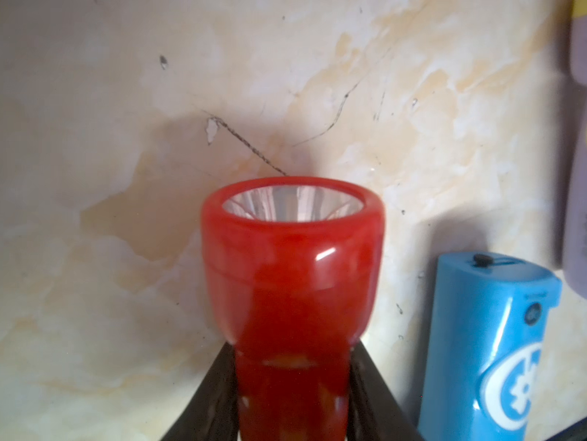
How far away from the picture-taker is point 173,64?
68 millimetres

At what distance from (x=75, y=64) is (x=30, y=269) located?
0.06m

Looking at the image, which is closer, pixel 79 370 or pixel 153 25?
pixel 153 25

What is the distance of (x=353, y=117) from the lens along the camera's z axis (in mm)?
85

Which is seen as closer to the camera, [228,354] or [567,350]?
[228,354]

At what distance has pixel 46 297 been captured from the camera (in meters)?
0.08

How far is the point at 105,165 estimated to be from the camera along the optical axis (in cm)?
7.1

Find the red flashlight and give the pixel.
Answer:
(291, 260)

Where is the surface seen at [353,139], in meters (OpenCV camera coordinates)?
(0.021, -0.027, 0.087)

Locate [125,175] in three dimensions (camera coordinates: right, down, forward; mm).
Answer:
(-51, -13, 73)

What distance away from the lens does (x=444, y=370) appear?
0.10 metres

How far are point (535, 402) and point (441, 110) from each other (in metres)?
0.18

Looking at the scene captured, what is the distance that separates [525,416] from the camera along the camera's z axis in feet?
0.31

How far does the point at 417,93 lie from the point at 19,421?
178mm

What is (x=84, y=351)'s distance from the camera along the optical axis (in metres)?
0.09

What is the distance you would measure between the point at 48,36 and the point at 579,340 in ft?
0.90

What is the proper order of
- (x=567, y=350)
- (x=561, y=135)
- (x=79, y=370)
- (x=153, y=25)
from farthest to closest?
1. (x=567, y=350)
2. (x=561, y=135)
3. (x=79, y=370)
4. (x=153, y=25)

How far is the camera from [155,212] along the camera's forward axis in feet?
0.26
